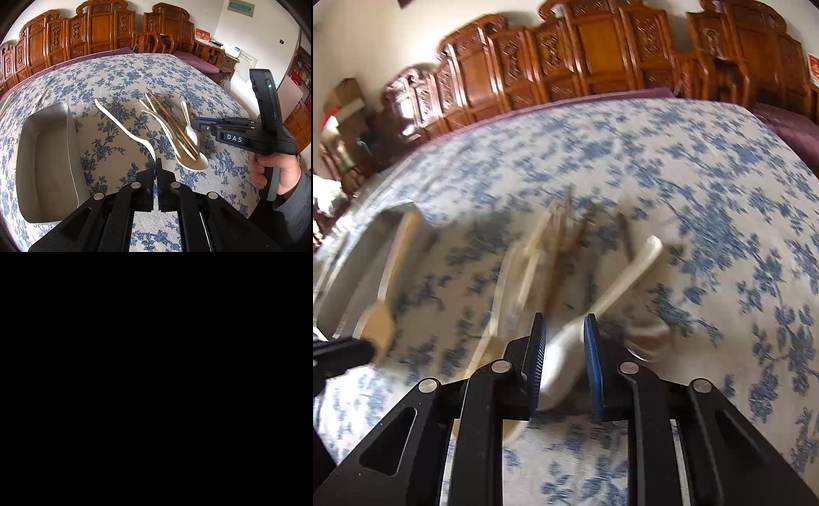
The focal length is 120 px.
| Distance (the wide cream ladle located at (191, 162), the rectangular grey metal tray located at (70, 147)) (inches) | 7 |
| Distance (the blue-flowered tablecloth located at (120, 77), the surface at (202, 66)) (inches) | 34 |
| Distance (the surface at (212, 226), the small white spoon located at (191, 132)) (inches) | 8 |
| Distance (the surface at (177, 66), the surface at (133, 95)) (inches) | 14 |
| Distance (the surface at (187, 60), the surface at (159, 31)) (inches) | 22 |
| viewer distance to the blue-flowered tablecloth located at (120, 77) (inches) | 14 |
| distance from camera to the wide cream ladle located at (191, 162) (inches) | 7 |
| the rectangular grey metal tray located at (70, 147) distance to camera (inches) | 5 |
